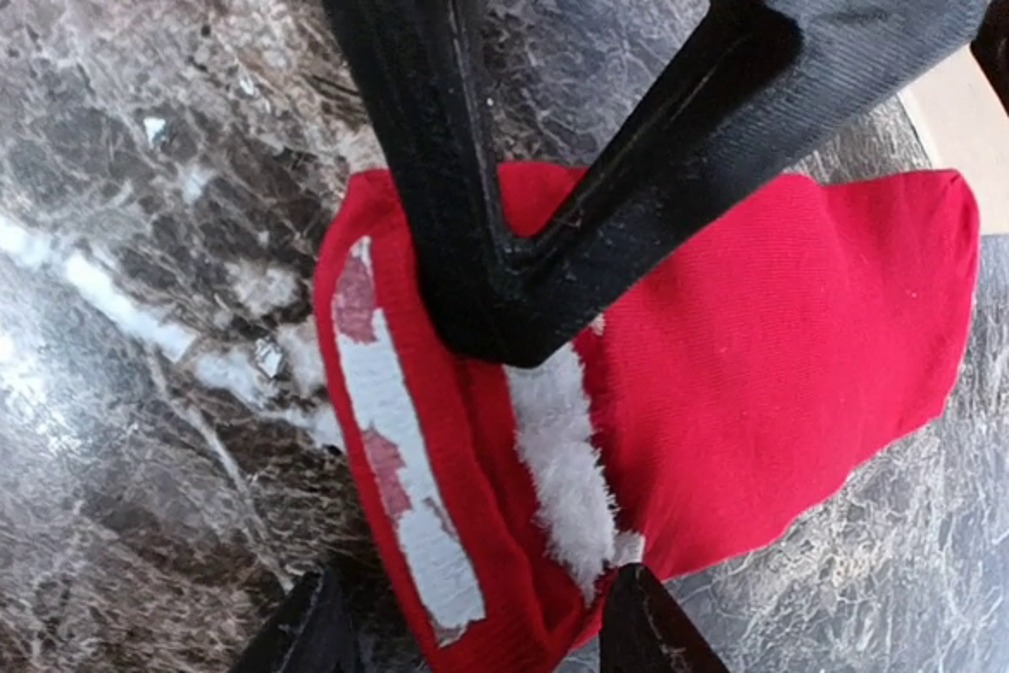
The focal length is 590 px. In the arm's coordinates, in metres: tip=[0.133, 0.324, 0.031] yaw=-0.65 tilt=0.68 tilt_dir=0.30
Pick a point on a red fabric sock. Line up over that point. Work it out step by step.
Red fabric sock: pixel (795, 339)
Spot straight below the gripper: (479, 598)
Error right in the picture: about 0.084 m
Error up in the picture: about 0.038 m
Picture right, in the arm's axes = (cos(yaw), sin(yaw)) = (cos(-0.65), sin(-0.65)) = (0.796, -0.605)
Picture up, in the arm's axes = (-sin(yaw), cos(yaw)) = (0.605, 0.796)
Move = error right * picture right + error up * picture up = 0.084 * (0.796, -0.605) + 0.038 * (0.605, 0.796) = (0.090, -0.021) m
Goal = tip + move = (0.133, 0.324) + (0.090, -0.021) = (0.223, 0.303) m
Distance to move = sqrt(0.090^2 + (-0.021)^2) = 0.092 m
Lined up before moving (within 0.02 m)? 0.092 >= 0.02, so no
